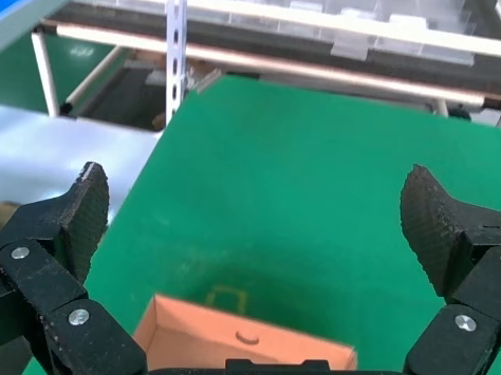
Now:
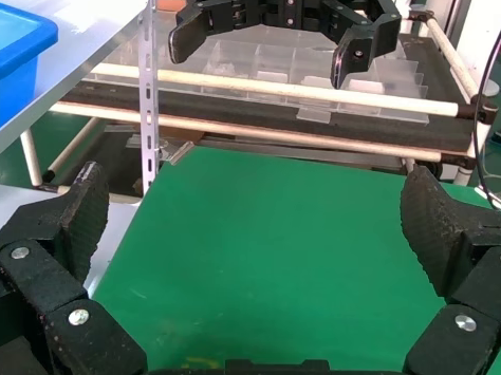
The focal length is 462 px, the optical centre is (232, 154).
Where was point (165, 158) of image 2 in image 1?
[191, 86]
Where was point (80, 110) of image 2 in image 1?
[101, 36]
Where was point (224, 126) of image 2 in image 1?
[253, 59]
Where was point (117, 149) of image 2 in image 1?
[137, 84]
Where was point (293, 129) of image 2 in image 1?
[326, 64]
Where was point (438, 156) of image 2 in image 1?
[480, 101]
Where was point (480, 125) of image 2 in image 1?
out of view
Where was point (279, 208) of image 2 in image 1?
[312, 141]
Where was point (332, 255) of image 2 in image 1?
[369, 191]
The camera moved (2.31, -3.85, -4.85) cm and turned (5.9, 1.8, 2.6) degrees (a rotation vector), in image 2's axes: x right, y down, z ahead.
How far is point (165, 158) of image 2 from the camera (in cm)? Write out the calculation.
In image 1: (191, 86)
Lens distortion: small
Corrected for the turn = (191, 86) rotated by (-5.9, -1.8, -2.6) degrees = (175, 136)
Disparity in y = 136 - 158 = -22 px
Pixels from centre = 136 - 154 = -18 px
Depth = (focal length * move down - pixels from centre * move ahead) / disparity = (462 * (-3.85) - (-18) * (-4.85)) / (-22) = (-1778.7 - 87.3) / (-22) = -1866 / (-22) = 84.8 cm
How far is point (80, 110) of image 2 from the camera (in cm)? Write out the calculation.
In image 1: (101, 36)
Lens distortion: small
Corrected for the turn = (101, 36) rotated by (-5.9, -1.8, -2.6) degrees = (84, 91)
Disparity in y = 91 - 110 = -19 px
Pixels from centre = 91 - 154 = -63 px
Depth = (focal length * move down - pixels from centre * move ahead) / disparity = (462 * (-3.85) - (-63) * (-4.85)) / (-19) = (-1778.7 - 305.55) / (-19) = -2084.25 / (-19) = 109.7 cm
